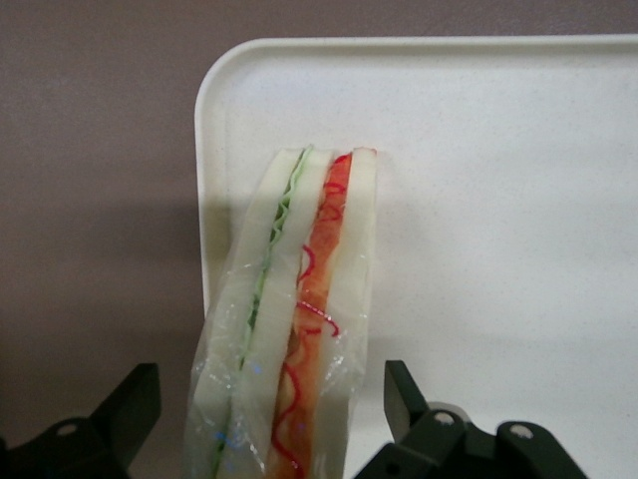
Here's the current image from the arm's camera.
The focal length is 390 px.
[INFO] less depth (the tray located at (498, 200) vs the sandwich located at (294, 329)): sandwich
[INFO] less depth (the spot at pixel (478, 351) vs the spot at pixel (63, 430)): spot at pixel (63, 430)
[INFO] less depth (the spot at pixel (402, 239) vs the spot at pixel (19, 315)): spot at pixel (402, 239)
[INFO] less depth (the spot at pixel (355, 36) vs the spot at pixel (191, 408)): spot at pixel (191, 408)
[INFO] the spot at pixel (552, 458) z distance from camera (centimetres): 9
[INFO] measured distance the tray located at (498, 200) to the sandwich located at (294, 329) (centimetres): 12
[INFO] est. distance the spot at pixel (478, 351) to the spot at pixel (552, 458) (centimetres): 12
